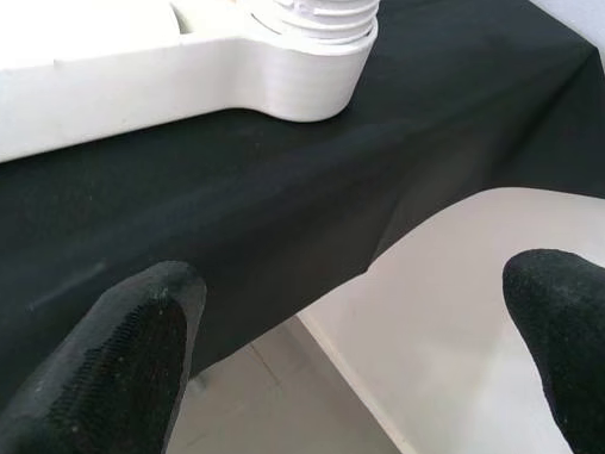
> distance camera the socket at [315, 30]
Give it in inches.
7.6
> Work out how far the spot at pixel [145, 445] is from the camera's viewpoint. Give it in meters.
0.073
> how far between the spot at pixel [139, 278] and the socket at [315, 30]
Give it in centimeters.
14.0
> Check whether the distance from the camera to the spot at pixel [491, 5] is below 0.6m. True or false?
True.
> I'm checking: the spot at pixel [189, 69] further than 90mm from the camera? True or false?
True.
